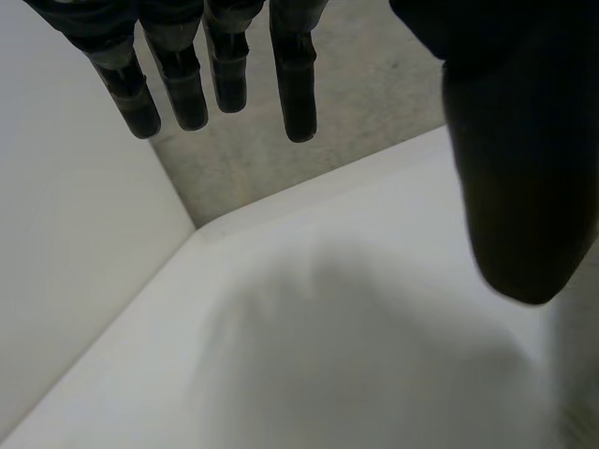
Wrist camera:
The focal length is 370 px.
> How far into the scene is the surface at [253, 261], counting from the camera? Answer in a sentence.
In this image, the depth of the surface at [253, 261] is roughly 12 in.
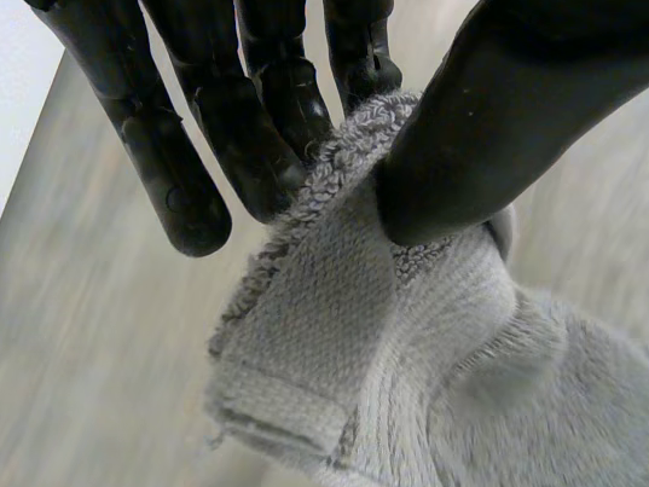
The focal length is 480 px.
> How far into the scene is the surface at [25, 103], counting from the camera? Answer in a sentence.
In this image, the depth of the surface at [25, 103] is roughly 20 in.
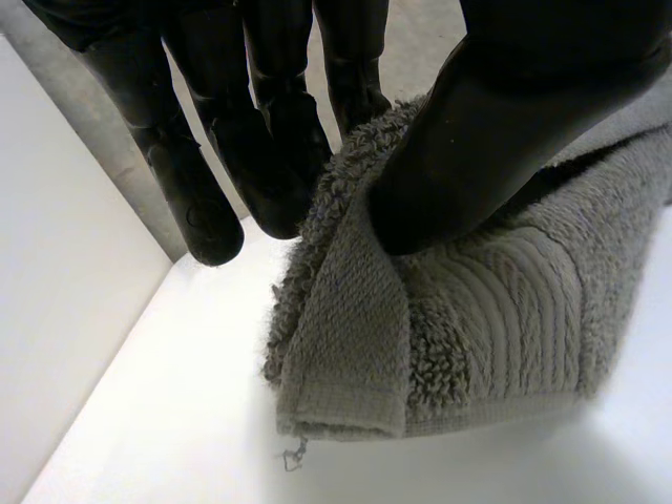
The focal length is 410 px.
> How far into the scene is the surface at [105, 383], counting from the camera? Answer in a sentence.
In this image, the depth of the surface at [105, 383] is roughly 13 in.
